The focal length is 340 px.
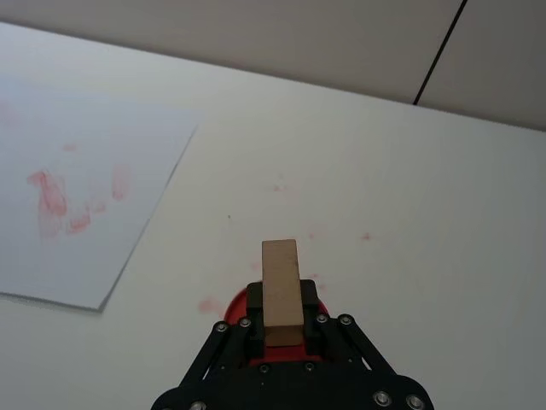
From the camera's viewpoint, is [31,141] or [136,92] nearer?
[31,141]

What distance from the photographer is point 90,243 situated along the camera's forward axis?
0.775 ft

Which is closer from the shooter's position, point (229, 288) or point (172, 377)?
point (172, 377)

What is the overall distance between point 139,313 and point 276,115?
0.764 feet

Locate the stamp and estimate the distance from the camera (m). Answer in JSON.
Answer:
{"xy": [281, 286], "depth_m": 0.157}

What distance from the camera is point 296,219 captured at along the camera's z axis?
274mm

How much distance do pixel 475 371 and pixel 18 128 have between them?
401 mm

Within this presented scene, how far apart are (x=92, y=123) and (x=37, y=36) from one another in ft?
0.565

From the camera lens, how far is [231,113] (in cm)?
34.5

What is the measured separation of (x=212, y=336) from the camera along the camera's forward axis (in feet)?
0.454

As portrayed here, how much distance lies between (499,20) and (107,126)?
423 millimetres

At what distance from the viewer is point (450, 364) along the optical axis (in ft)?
0.722

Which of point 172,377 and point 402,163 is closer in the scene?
point 172,377

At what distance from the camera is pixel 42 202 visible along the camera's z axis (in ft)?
0.817

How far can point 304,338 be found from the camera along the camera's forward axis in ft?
0.490

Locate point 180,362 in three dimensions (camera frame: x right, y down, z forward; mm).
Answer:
(-56, 94, 200)

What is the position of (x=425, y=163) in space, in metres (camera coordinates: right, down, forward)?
(0.152, -0.042, 0.338)

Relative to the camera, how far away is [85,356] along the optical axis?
19.4cm
